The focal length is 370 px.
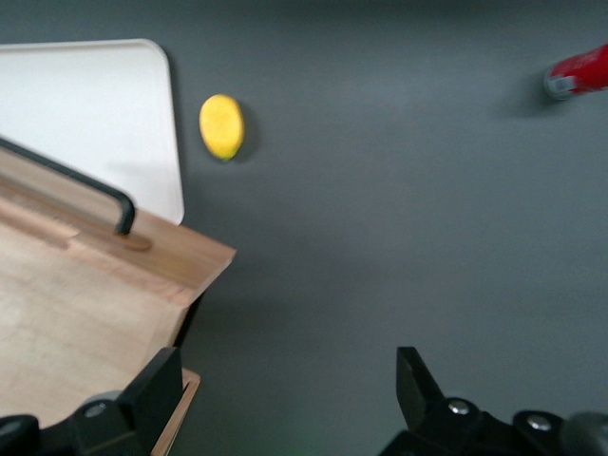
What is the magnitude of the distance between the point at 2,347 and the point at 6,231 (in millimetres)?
159

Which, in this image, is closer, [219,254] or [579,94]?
[219,254]

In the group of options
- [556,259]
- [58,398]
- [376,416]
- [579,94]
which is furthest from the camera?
[376,416]

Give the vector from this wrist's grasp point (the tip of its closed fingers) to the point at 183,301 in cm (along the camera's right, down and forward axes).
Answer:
(-7.8, -0.2, 10.3)

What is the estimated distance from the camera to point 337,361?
59.5 cm

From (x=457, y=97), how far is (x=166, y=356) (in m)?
0.524

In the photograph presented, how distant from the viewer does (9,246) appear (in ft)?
1.014

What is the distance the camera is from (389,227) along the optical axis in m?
0.555

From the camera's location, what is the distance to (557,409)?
0.615 metres

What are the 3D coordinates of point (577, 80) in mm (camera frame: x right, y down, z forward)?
(340, -188, 459)

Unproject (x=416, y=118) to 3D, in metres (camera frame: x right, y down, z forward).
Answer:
(0.156, -0.159, 0.525)

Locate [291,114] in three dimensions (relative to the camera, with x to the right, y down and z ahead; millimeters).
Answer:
(-25, -163, 523)

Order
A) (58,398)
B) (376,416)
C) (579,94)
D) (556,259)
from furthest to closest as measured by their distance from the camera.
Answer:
(376,416)
(556,259)
(579,94)
(58,398)

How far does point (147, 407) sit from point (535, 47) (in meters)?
0.623

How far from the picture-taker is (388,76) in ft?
1.688

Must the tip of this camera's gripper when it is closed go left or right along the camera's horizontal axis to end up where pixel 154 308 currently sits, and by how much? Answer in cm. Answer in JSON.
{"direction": "left", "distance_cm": 11.3}

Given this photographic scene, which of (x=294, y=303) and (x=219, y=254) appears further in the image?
(x=294, y=303)

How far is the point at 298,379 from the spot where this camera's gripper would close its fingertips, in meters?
0.486

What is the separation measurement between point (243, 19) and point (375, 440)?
0.694 m

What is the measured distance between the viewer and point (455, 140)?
20.92 inches

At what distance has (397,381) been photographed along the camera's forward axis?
0.458 feet

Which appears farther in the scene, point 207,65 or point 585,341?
point 585,341

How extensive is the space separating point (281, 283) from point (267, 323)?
7.1cm

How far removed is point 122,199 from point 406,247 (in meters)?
0.409

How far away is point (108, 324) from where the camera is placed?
0.311 metres

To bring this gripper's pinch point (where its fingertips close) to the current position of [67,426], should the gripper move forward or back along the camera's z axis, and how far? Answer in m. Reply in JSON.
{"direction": "back", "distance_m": 0.060}

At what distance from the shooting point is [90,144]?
20.78 inches
